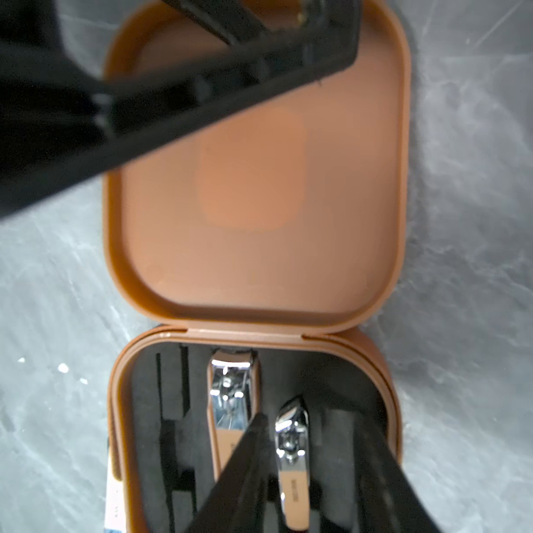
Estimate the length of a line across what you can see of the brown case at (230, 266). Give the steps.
Real span ≈ 10.3 cm
Edge pixels: (108, 266), (400, 266)
Span in pixels = 400 - 108 = 292 px
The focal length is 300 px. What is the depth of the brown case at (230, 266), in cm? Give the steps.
Depth = focal length × real span / span in pixels = 300 × 10.3 / 292 = 10.6 cm
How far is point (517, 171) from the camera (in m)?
0.10
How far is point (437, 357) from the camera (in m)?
0.12
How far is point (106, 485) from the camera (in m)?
0.14
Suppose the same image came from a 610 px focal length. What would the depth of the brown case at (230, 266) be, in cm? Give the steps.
Depth = focal length × real span / span in pixels = 610 × 10.3 / 292 = 21.5 cm
